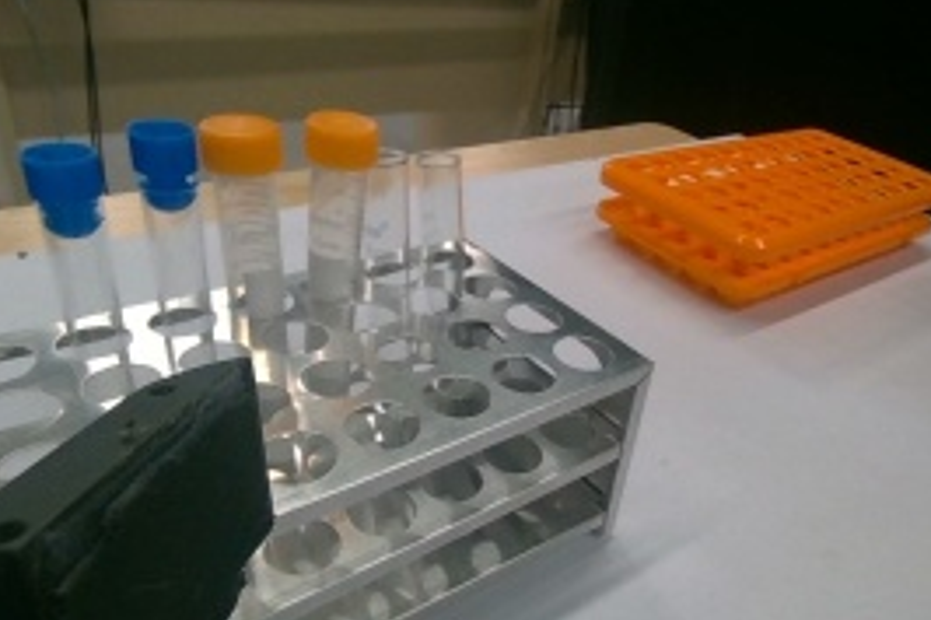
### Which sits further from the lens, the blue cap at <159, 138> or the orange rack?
The orange rack

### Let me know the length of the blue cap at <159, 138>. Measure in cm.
~2.1 cm

